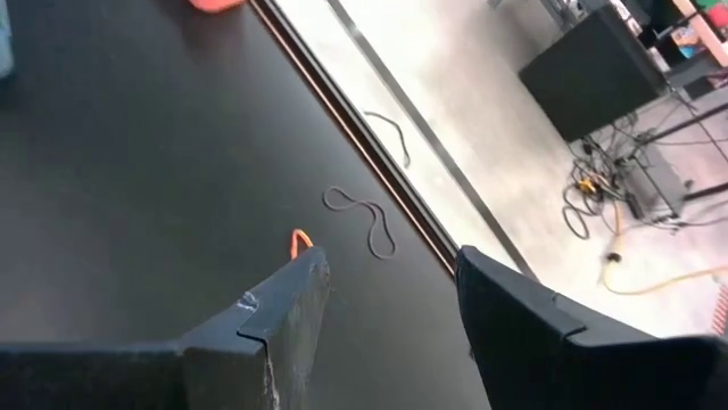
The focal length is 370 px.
how far away is the surface at column 291, row 22 from the camera in this shot
Options: 116.4 cm | 253.5 cm | 53.5 cm
Answer:
53.5 cm
how far away is the surface at column 611, row 161 from the camera in this shot
Options: 268.9 cm | 189.4 cm
Answer:
268.9 cm
how far away is the surface at column 680, row 305 from the camera in this shot
Options: 243.4 cm | 155.6 cm
Answer:
243.4 cm
how far away is the surface at column 357, row 353 from the camera in this shot
Options: 41.9 cm | 143.0 cm | 264.0 cm | 77.4 cm
Answer:
41.9 cm
how far away is the surface at column 547, row 35 from the camera in this shot
Options: 576.6 cm | 1114.9 cm | 298.2 cm | 2155.8 cm
Answer:
298.2 cm
how far away is the surface at column 55, row 297 from the camera in this shot
Options: 31.2 cm | 49.3 cm
Answer:
31.2 cm
How far from the camera would you say the surface at column 314, row 115 is?
Options: 25.1 cm | 35.9 cm | 51.2 cm
Answer:
51.2 cm
